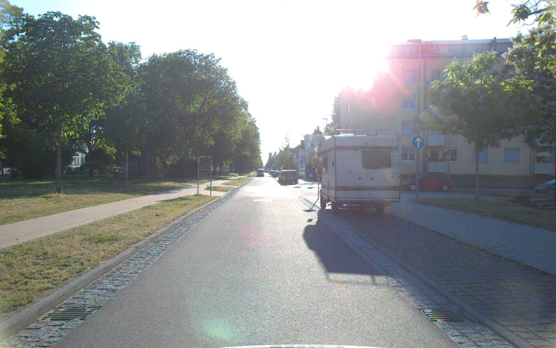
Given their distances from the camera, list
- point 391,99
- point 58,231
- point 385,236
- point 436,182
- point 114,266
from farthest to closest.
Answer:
1. point 391,99
2. point 436,182
3. point 385,236
4. point 58,231
5. point 114,266

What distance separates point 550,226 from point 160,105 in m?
38.5

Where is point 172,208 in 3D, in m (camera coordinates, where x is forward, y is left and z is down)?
(17.61, 4.16, 1.34)

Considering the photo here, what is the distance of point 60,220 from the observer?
40.3ft

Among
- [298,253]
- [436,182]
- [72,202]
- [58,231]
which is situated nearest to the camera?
[298,253]

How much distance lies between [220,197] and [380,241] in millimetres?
18089

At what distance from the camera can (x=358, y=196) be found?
15.3 m

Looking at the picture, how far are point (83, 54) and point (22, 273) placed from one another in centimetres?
1373

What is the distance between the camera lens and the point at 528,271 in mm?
7373

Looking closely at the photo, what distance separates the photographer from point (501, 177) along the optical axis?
43.7 meters

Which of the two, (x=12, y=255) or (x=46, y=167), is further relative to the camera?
(x=46, y=167)

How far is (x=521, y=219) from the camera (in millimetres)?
13185

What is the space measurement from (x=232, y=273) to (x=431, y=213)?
1070 cm

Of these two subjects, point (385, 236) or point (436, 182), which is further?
point (436, 182)

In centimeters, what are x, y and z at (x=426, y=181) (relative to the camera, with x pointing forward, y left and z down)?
(3917, -1203, 79)

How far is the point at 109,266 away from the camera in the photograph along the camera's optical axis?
7.33 m

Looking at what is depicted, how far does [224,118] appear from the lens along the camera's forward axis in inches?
1889

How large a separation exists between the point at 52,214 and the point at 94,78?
6435 mm

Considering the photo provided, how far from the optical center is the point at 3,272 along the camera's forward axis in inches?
261

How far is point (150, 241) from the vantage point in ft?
32.7

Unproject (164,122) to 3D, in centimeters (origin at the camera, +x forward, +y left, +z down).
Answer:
(3891, 982, -386)

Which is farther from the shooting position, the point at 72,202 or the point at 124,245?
the point at 72,202

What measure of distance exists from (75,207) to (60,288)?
11110 mm
